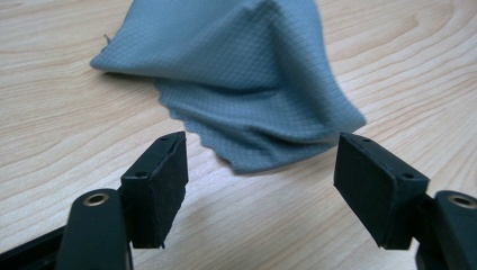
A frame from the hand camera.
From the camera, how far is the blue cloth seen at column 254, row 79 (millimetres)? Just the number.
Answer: 141
